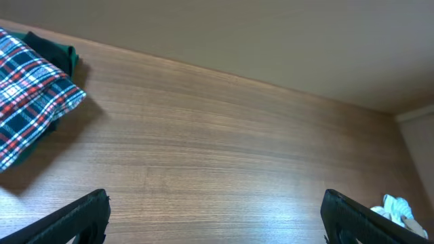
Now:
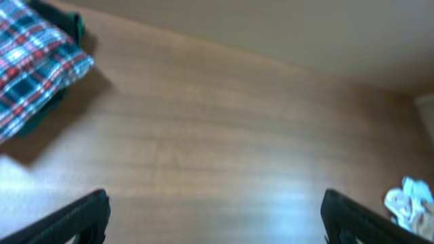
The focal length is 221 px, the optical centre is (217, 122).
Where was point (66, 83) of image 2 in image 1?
[59, 115]
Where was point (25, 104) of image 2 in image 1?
[19, 138]
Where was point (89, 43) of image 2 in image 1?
[82, 71]
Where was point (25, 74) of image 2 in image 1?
[19, 109]
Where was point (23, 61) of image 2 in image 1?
[18, 97]
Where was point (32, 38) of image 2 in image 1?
[27, 75]
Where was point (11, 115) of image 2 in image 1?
[5, 150]
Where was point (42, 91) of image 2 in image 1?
[35, 125]
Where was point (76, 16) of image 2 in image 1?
[69, 49]
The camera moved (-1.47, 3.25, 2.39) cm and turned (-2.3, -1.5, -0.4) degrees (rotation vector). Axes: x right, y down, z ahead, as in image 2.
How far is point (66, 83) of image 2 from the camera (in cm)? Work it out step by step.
In image 1: (59, 115)
Lens distortion: small
Without the rotation = (59, 115) rotated by (2.3, 1.5, 0.4) degrees = (67, 105)
Parallax in y = 105 - 83 = 22 px
Pixels from centre = 105 - 122 = -17 px
Depth = (focal length * move down - pixels from centre * move ahead) / parallax = (221 * 3.25 - (-17) * 2.39) / 22 = (718.25 - (-40.63)) / 22 = 758.88 / 22 = 34.5 cm
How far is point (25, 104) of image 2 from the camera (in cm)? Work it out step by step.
In image 1: (19, 138)
Lens distortion: small
Without the rotation = (19, 138) rotated by (2.3, 1.5, 0.4) degrees = (29, 128)
Parallax in y = 128 - 104 = 24 px
Pixels from centre = 128 - 122 = 6 px
Depth = (focal length * move down - pixels from centre * move ahead) / parallax = (221 * 3.25 - 6 * 2.39) / 24 = (718.25 - 14.34) / 24 = 703.91 / 24 = 29.3 cm
